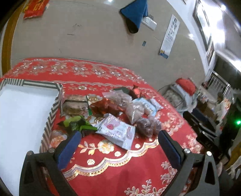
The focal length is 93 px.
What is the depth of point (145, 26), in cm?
52.6
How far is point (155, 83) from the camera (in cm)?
105.2
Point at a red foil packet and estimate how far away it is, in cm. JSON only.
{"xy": [105, 106], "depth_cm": 19.8}
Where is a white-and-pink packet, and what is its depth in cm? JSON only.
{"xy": [116, 130], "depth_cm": 17.2}
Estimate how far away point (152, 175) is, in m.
0.129
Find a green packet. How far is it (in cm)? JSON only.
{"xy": [75, 122], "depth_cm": 12.9}
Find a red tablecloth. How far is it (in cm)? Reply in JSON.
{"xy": [114, 170], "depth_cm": 12.2}
